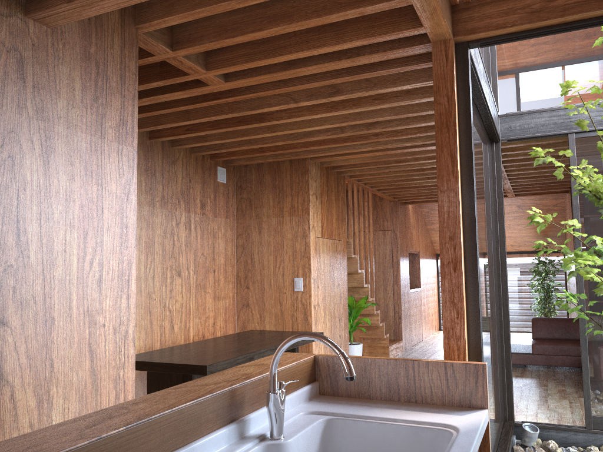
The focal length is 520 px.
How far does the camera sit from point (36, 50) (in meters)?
1.81

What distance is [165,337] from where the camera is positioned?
423 cm

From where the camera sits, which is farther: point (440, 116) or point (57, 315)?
point (440, 116)

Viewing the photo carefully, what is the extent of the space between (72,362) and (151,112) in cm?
203

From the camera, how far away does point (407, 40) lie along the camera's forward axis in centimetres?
253

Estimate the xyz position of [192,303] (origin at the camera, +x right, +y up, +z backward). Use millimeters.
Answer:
(-1028, -658, -4578)

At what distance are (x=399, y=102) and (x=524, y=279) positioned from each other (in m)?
7.78

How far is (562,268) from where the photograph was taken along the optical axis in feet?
10.5

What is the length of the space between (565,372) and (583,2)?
16.6 ft

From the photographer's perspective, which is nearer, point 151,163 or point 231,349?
point 231,349

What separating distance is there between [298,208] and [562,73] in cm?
251

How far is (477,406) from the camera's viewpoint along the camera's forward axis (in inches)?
61.4

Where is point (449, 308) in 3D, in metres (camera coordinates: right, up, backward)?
(0.63, -0.36, -2.36)

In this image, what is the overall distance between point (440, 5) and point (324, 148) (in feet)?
8.70

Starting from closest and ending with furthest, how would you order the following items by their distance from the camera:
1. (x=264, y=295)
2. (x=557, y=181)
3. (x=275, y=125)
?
(x=275, y=125) → (x=264, y=295) → (x=557, y=181)

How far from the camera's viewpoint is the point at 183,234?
14.8 feet

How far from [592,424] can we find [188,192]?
12.2ft

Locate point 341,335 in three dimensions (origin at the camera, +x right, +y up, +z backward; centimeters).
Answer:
(33, -113, -553)

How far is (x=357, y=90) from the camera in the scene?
125 inches

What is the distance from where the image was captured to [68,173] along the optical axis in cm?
190

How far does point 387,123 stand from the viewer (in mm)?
3952

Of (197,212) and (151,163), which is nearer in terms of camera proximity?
(151,163)

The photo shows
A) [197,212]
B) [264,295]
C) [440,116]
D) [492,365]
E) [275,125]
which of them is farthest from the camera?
[264,295]
